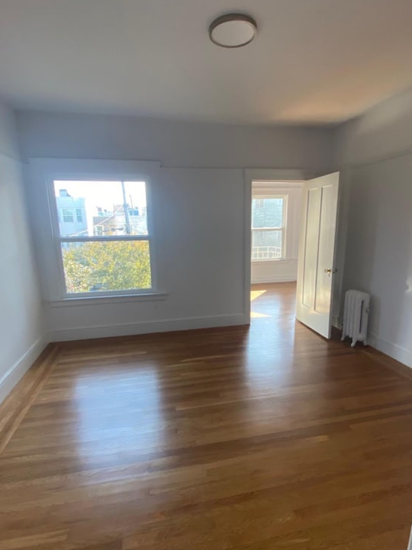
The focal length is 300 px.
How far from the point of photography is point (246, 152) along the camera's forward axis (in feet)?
12.7

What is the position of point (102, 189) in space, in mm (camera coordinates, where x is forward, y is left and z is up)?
(3660, 1249, 1023)

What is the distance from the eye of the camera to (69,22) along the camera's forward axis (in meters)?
1.83

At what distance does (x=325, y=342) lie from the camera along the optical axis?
3615 mm

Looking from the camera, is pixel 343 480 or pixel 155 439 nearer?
pixel 343 480

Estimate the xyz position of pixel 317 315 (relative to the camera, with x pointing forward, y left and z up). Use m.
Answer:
(3.88, -1.49, -0.55)

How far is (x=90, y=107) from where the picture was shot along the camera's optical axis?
3.18 m

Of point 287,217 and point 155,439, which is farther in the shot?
point 287,217

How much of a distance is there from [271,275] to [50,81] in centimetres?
571

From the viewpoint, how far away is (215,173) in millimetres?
3843

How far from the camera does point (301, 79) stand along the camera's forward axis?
252 cm

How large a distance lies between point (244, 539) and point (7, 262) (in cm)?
292

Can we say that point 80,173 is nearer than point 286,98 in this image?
No

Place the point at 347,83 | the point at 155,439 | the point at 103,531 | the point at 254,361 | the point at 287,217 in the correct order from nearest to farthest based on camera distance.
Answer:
the point at 103,531
the point at 155,439
the point at 347,83
the point at 254,361
the point at 287,217

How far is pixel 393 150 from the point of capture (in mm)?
3076

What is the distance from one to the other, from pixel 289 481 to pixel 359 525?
389mm

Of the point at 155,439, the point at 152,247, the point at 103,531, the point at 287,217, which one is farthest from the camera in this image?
the point at 287,217

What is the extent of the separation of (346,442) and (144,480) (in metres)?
1.35

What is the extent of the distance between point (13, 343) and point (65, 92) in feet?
7.89

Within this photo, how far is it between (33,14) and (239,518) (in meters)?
2.97

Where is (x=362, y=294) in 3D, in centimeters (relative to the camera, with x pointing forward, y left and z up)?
(340, -182, -23)

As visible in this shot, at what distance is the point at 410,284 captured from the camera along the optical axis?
2.90 meters

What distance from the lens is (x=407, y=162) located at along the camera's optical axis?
9.56ft
